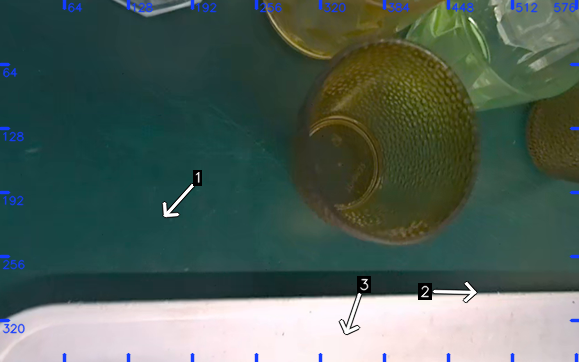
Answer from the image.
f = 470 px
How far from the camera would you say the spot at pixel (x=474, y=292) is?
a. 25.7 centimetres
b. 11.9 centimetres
a
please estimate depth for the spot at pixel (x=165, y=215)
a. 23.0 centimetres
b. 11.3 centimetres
a
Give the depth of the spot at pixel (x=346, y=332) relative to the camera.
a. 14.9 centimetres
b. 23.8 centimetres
b
